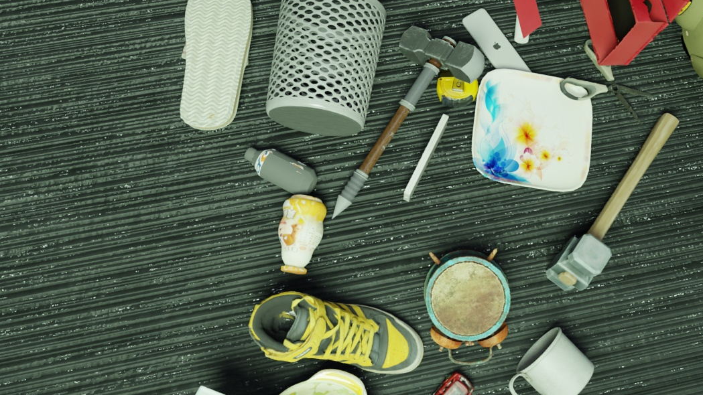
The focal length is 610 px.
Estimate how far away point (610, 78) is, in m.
0.981
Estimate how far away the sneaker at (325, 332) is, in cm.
81.1
